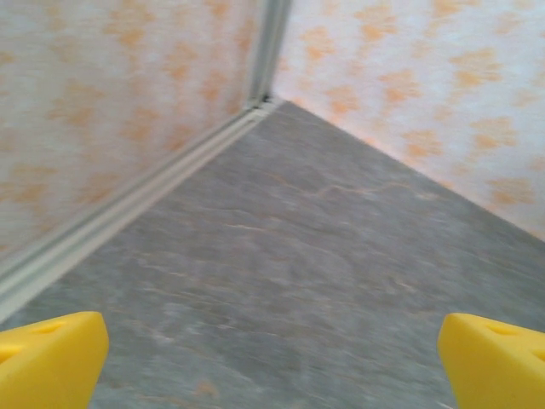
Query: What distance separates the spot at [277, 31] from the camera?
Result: 523 millimeters.
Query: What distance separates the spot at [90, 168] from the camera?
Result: 385 millimeters.
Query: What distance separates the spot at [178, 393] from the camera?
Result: 272 millimeters.
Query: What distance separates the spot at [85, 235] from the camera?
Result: 356 millimeters.
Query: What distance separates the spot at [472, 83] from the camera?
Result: 434 millimeters.
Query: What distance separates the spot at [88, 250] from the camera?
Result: 335 millimeters.
